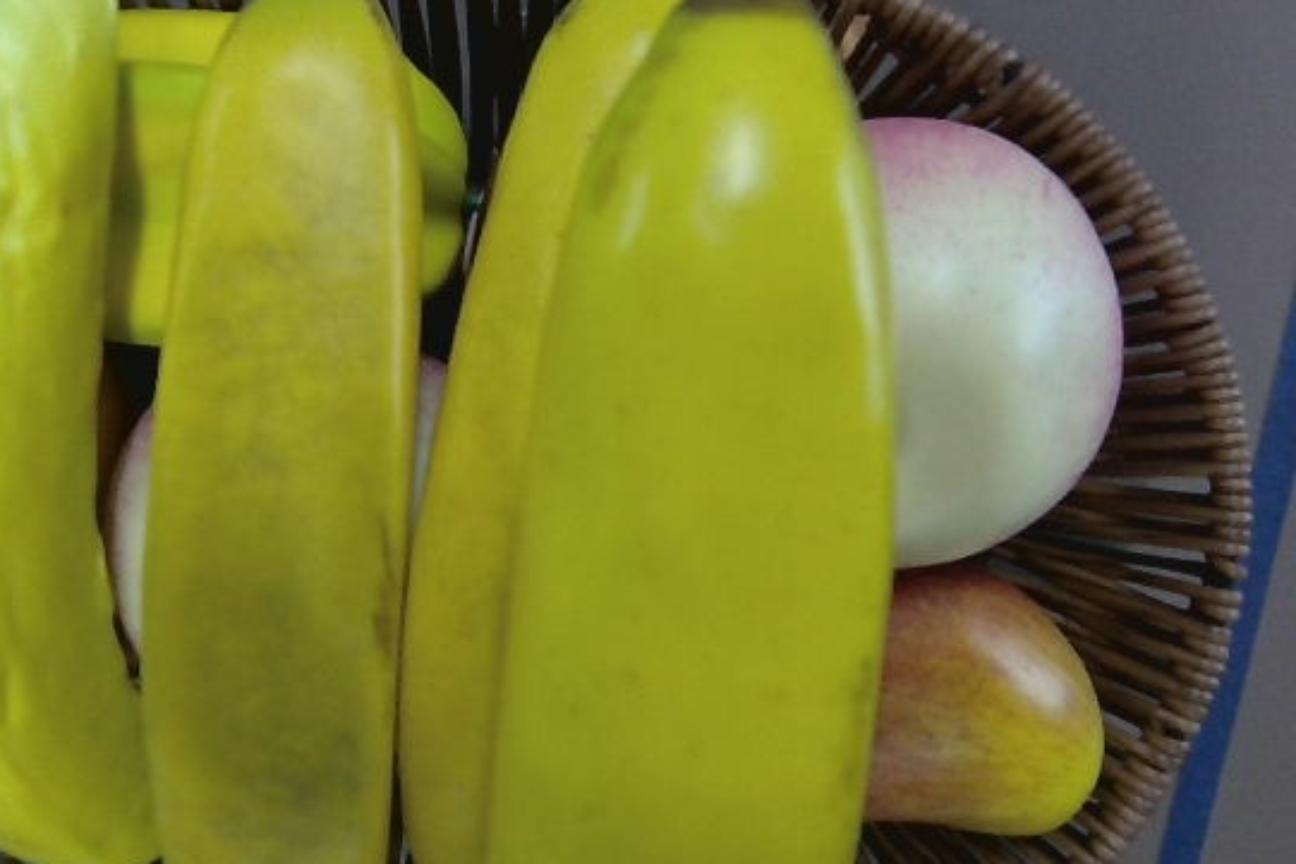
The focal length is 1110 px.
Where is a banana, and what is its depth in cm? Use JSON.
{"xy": [703, 570], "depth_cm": 10.7}
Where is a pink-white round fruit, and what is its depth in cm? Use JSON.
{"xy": [1004, 302], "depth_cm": 17.6}
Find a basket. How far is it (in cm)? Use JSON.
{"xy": [1134, 561], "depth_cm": 23.5}
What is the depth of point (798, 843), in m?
0.112
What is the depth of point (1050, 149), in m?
0.214
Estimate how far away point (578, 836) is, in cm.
11.6
